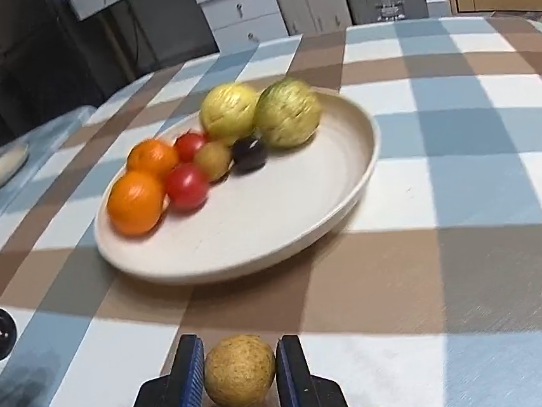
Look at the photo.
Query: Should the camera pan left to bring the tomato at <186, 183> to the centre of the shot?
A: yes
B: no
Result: A
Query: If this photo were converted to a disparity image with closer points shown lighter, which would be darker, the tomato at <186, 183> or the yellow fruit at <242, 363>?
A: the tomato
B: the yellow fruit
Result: A
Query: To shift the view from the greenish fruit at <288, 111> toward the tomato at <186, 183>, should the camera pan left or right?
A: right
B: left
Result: B
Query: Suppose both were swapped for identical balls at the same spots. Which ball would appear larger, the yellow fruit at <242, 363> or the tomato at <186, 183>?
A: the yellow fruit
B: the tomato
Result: A
